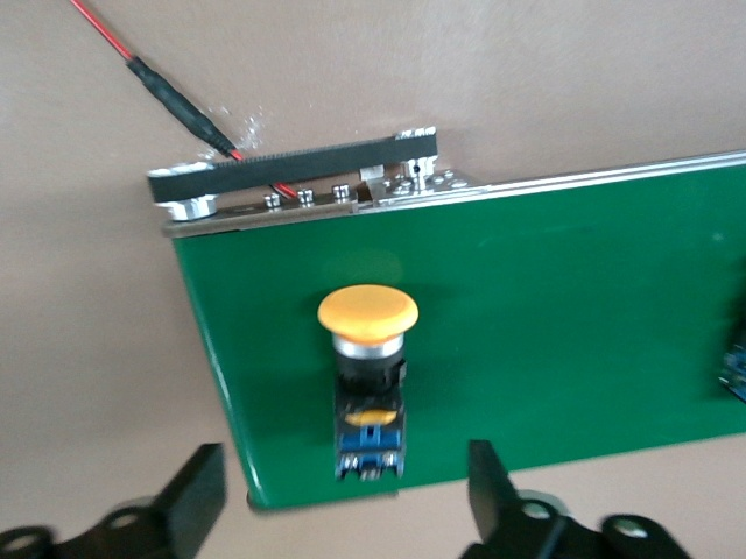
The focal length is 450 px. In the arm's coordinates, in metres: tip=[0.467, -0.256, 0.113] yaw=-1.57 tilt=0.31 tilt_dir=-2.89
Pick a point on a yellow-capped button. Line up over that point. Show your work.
Yellow-capped button: pixel (368, 373)
Going straight down, the gripper lands at: (346, 408)
Offset right in the image ≈ 0.010 m
Offset up in the image ≈ 0.016 m
Image right, in the arm's axes = (cos(yaw), sin(yaw)) = (cos(-1.57), sin(-1.57)) = (0.001, -1.000)
Image up, in the arm's axes = (-sin(yaw), cos(yaw)) = (1.000, 0.001)
Move = offset right × image right + offset up × image up = 0.010 × (0.001, -1.000) + 0.016 × (1.000, 0.001) = (0.016, -0.010) m
New position = tip + move = (0.467, -0.256) + (0.016, -0.010) = (0.483, -0.266) m
Length of the move = √(0.016² + (-0.010)²) = 0.019 m
Lined up before the move (within 0.02 m)? 0.019 < 0.02, so yes
